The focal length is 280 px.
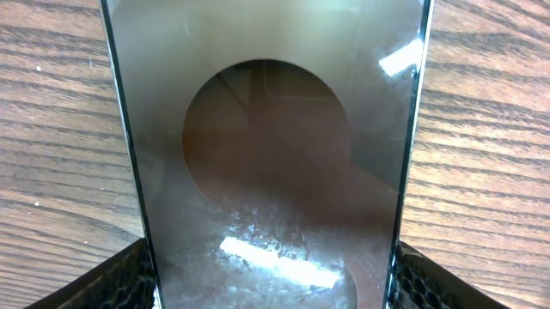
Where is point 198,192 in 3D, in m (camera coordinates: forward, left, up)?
(0.080, 0.022, -0.011)

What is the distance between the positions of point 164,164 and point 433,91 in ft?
0.352

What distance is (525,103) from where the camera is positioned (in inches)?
4.74

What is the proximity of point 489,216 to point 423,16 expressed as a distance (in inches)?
5.02

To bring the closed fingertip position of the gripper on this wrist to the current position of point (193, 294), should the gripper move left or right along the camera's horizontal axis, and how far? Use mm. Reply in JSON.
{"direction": "left", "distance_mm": 27}

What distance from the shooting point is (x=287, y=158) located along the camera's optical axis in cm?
7.6

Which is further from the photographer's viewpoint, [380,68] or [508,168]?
[508,168]

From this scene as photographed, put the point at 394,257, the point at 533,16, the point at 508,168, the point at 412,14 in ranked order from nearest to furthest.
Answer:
the point at 412,14 → the point at 394,257 → the point at 533,16 → the point at 508,168

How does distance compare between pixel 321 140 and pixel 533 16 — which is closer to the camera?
pixel 321 140

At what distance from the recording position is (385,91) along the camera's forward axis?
0.227 feet

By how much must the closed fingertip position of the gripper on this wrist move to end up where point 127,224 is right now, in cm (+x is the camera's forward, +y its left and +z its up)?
(3.3, 6.7, 0.2)

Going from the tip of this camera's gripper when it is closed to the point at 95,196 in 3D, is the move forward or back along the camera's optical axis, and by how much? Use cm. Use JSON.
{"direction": "forward", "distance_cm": 2.6}

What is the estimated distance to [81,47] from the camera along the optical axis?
9.9 centimetres

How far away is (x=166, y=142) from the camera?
7.6cm

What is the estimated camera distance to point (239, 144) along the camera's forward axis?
0.247ft

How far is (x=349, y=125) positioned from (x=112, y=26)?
0.210 ft

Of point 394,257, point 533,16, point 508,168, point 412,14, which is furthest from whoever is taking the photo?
point 508,168

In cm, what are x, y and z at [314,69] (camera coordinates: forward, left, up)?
(6.8, -0.9, 2.1)

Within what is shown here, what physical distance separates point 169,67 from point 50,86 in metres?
0.067

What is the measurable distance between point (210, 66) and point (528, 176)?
15.8cm

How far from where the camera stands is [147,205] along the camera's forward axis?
83mm

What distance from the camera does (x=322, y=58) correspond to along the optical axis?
67mm

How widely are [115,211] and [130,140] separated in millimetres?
65

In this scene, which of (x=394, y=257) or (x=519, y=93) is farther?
(x=519, y=93)

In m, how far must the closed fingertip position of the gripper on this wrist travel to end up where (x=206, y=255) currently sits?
0.022

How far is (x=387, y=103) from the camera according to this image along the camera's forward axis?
70 mm

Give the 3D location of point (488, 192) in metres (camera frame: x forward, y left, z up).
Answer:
(0.137, -0.106, -0.019)
